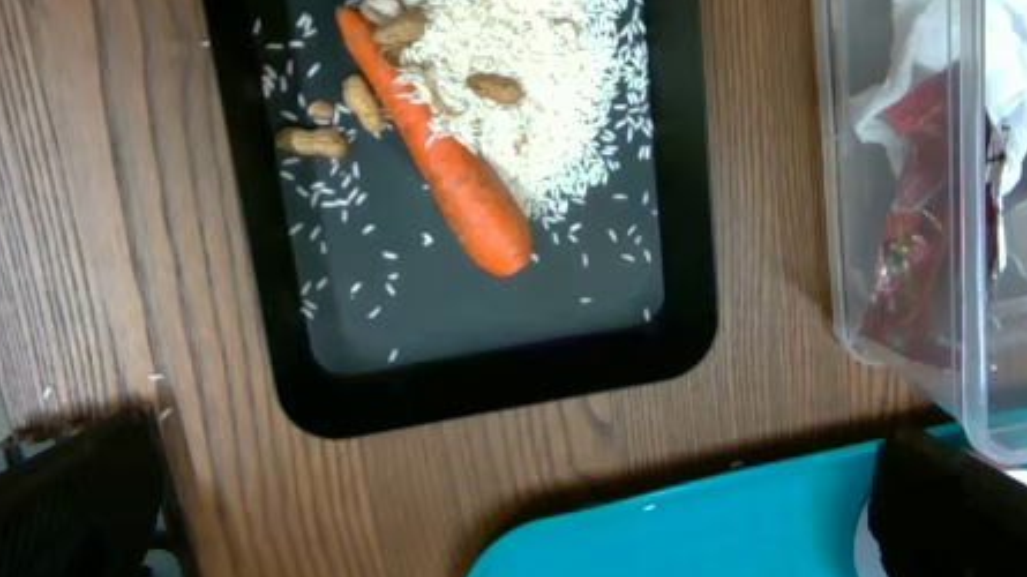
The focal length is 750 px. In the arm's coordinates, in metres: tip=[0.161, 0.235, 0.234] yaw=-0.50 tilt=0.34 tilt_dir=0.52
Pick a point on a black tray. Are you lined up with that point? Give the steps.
Black tray: pixel (478, 342)
Where the gripper would land: (419, 180)
Error right in the image ≈ 0.027 m
Error up in the image ≈ -0.076 m
Image right, in the arm's axes = (cos(yaw), sin(yaw)) = (cos(-0.50), sin(-0.50)) = (0.878, -0.479)
Image up, in the arm's axes = (-sin(yaw), cos(yaw)) = (0.479, 0.878)
Move = error right * image right + error up * image up = 0.027 * (0.878, -0.479) + (-0.076) * (0.479, 0.878) = (-0.013, -0.080) m
New position = tip + move = (0.161, 0.235) + (-0.013, -0.080) = (0.148, 0.155) m
Distance to move = sqrt((-0.013)^2 + (-0.080)^2) = 0.081 m
Lined up (within 0.02 m)? 0.081 >= 0.02, so no
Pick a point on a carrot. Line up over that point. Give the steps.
Carrot: pixel (483, 215)
Where the gripper would land: (419, 180)
Error right in the image ≈ 0.026 m
Error up in the image ≈ -0.012 m
Image right, in the arm's axes = (cos(yaw), sin(yaw)) = (cos(-0.50), sin(-0.50)) = (0.878, -0.479)
Image up, in the arm's axes = (-sin(yaw), cos(yaw)) = (0.479, 0.878)
Move = error right * image right + error up * image up = 0.026 * (0.878, -0.479) + (-0.012) * (0.479, 0.878) = (0.017, -0.023) m
New position = tip + move = (0.161, 0.235) + (0.017, -0.023) = (0.178, 0.212) m
Distance to move = sqrt(0.017^2 + (-0.023)^2) = 0.029 m
Lined up to begin with (within 0.02 m)? 0.029 >= 0.02, so no
